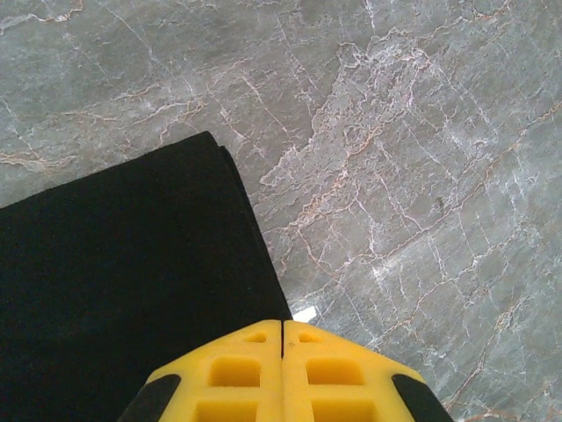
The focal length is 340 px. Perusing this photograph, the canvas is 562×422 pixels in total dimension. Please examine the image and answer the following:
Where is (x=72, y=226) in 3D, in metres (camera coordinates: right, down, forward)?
(-0.070, 0.006, 0.112)

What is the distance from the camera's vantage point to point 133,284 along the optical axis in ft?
0.39

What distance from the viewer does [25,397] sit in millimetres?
111

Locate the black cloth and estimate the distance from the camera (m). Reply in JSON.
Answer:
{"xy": [132, 264], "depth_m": 0.117}

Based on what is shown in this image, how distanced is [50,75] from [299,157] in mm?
89

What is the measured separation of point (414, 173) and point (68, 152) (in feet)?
0.45

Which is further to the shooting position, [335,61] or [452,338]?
[452,338]

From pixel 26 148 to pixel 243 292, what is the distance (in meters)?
0.09

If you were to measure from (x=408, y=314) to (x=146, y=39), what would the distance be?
15.9 centimetres

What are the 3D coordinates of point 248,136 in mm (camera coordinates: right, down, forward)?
(-14, -27, 132)

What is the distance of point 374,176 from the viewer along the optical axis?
0.15 m

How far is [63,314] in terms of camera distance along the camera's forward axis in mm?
112

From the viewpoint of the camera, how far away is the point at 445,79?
15.9 cm

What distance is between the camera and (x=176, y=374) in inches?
2.53

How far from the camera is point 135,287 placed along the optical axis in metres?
0.12

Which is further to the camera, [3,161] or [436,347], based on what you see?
[436,347]

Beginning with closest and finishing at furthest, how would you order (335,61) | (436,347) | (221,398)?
(221,398) < (335,61) < (436,347)

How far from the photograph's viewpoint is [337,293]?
0.490 ft
